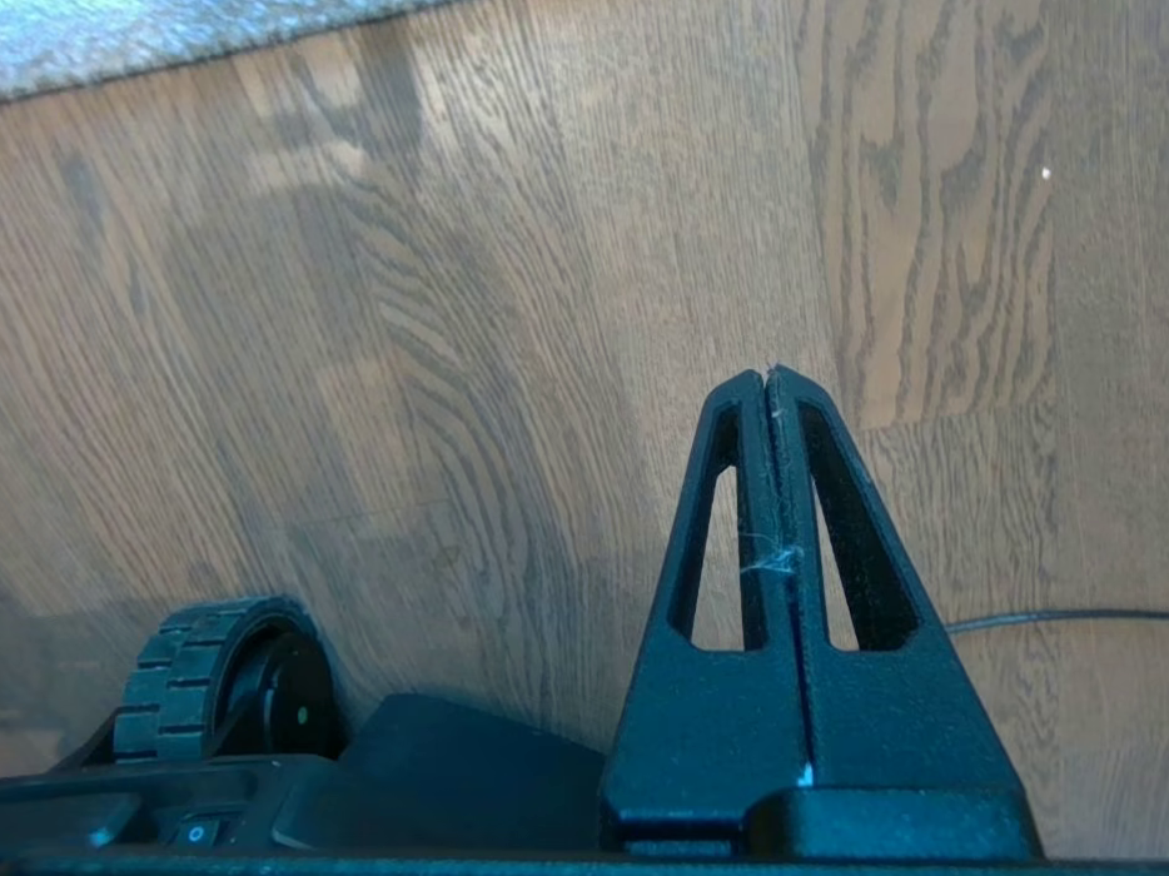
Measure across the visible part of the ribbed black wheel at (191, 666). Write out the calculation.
Real size ≈ 5.9 cm
Edge pixels: (157, 634), (230, 702)
Size in pixels = √((230 − 157)² + (702 − 634)²) = 100 px
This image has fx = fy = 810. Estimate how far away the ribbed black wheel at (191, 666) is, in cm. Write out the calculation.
Distance = focal length × real size ÷ size in pixels = 810 × 5.9 ÷ 100 = 47.8 cm
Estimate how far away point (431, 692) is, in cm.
57.7
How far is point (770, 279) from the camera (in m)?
0.447
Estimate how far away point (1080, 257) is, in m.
0.440
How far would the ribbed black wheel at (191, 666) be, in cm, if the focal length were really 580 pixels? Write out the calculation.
Distance = focal length × real size ÷ size in pixels = 580 × 5.9 ÷ 100 = 34.2 cm
